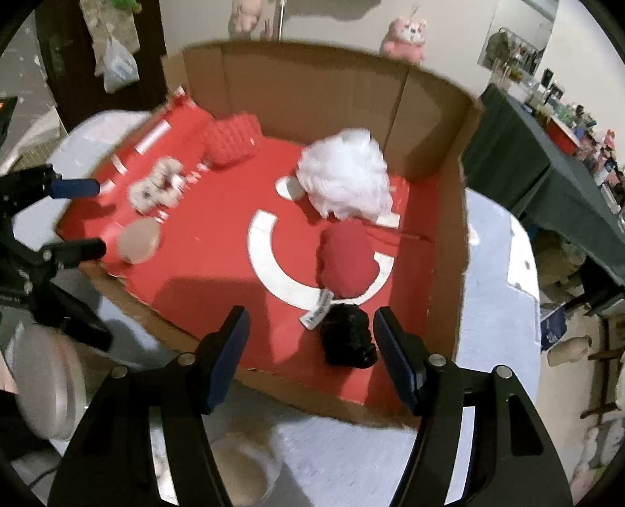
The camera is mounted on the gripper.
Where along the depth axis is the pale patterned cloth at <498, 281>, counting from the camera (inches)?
8.6 inches

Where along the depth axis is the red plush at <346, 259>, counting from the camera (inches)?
7.3 inches

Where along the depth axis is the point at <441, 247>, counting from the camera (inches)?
7.2 inches

